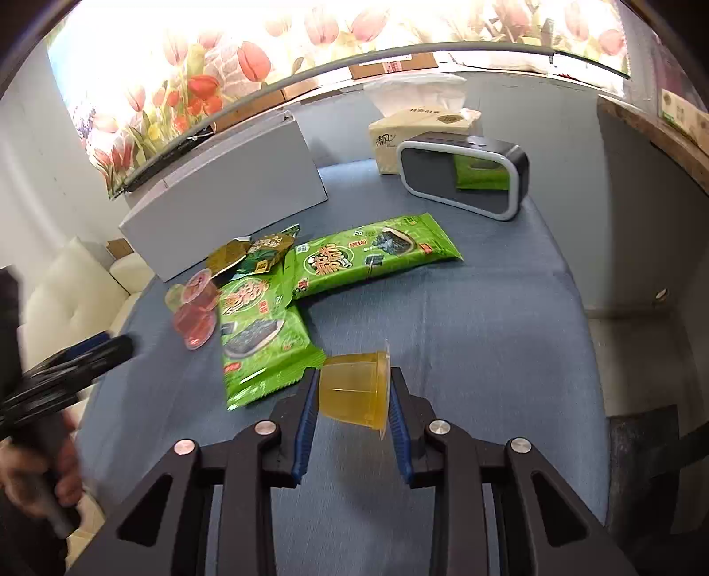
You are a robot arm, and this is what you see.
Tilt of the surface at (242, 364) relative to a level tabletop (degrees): 5
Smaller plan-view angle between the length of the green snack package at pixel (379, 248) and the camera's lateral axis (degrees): 11
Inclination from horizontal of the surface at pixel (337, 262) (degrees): 9
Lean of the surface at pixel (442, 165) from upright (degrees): 3
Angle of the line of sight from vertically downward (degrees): 46
